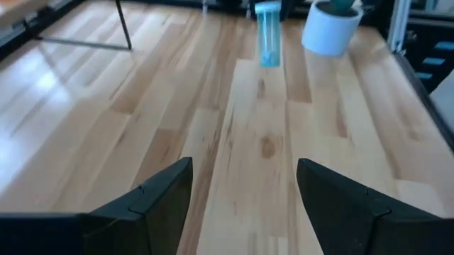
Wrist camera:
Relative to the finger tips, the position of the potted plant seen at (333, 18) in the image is higher.
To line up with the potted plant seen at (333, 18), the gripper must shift right.
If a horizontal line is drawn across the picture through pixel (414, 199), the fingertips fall above it.
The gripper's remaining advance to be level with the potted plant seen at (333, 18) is 35.7 centimetres.
